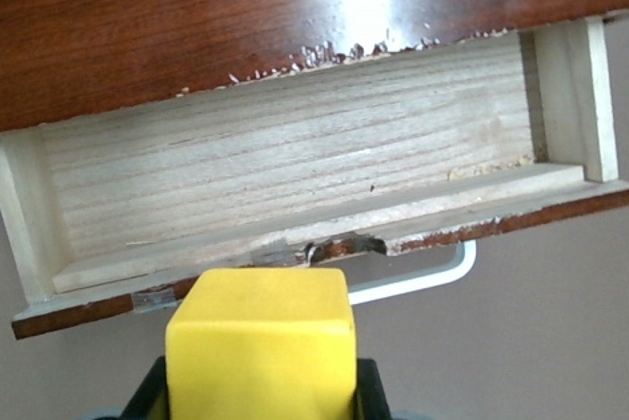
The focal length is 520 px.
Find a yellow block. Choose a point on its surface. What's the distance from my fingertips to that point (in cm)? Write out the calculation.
Where the fingertips would meet: pixel (269, 387), depth ≈ 16.4 cm
Yellow block: pixel (261, 378), depth ≈ 13.4 cm
Forward = object depth - fingertip depth = 13.4 - 16.4 = -3.0 cm
Right of the fingertips ≈ 0.0 cm
Down from the fingertips ≈ -1.3 cm
Total distance = √(forward² + right² + down²) = √((-3.0)² + 0.0² + (-1.3)²) = 3.3 cm
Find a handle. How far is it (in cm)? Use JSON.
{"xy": [413, 279], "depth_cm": 34.6}
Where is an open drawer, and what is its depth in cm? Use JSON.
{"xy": [300, 184], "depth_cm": 31.1}
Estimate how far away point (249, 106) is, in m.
0.303
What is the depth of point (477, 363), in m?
0.465
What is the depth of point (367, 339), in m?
0.449
